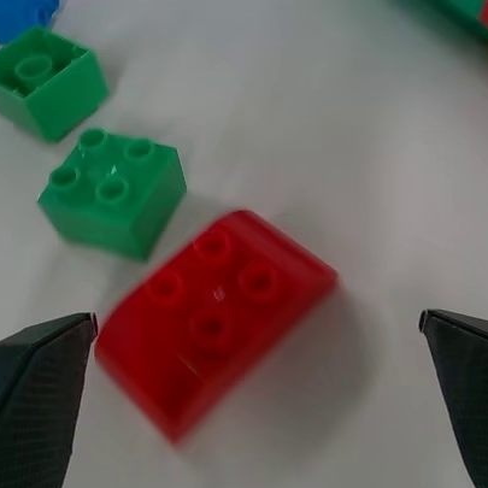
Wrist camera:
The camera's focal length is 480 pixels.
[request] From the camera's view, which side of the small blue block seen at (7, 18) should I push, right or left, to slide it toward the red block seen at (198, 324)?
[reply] Left.
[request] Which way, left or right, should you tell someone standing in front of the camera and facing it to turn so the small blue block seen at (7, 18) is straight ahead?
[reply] Right.
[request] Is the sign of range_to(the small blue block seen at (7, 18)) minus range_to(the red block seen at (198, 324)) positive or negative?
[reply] Positive.
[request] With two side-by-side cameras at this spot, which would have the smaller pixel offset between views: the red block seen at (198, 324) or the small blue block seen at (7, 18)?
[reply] The small blue block.
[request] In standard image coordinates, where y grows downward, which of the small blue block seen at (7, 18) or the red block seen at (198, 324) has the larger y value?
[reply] The red block.
